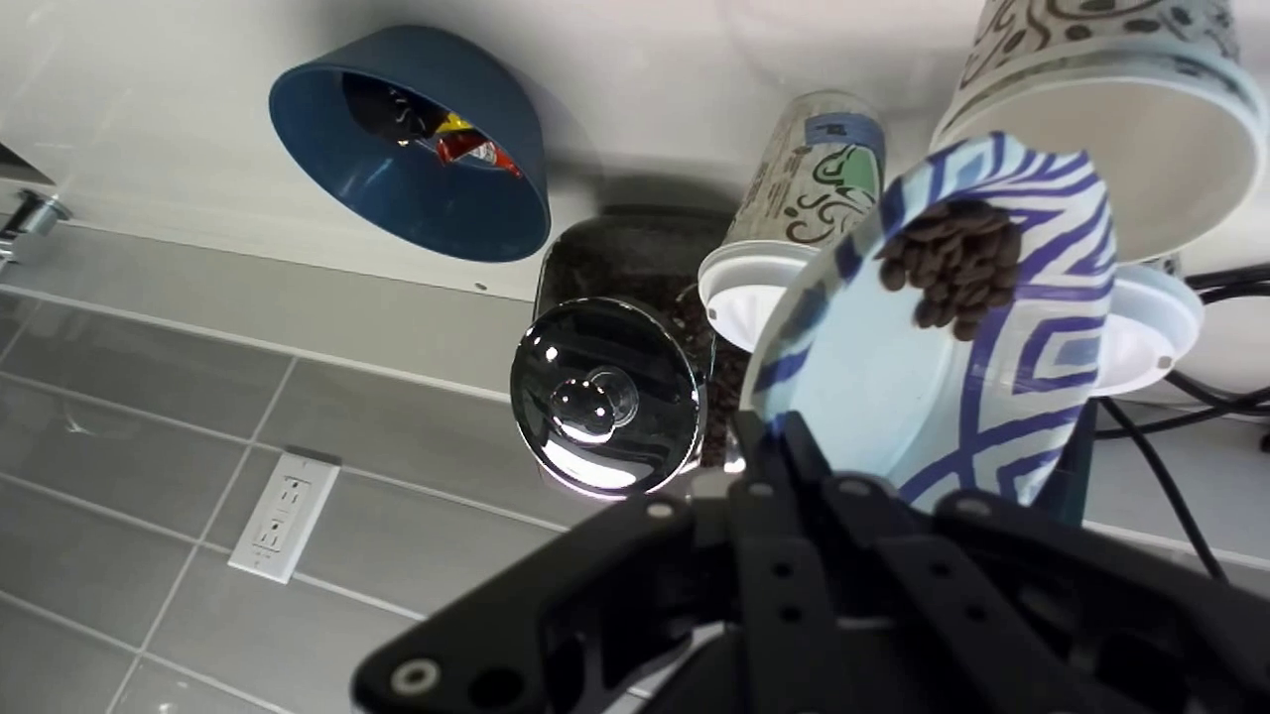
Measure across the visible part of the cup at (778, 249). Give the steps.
True size: about 14.1 cm
Endpoints: (729, 342), (860, 100)
Size in the image = sqrt((860 - 729)^2 + (342 - 100)^2) = 275 px
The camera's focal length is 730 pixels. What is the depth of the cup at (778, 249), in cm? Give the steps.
Distance from the camera = focal length * true size / size in the image = 730 * 14.1 / 275 = 37.4 cm
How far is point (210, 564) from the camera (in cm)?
67.4
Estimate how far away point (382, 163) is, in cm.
49.8
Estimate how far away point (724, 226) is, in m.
0.48
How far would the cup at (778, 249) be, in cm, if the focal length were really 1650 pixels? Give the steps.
Distance from the camera = focal length * true size / size in the image = 1650 * 14.1 / 275 = 84.6 cm
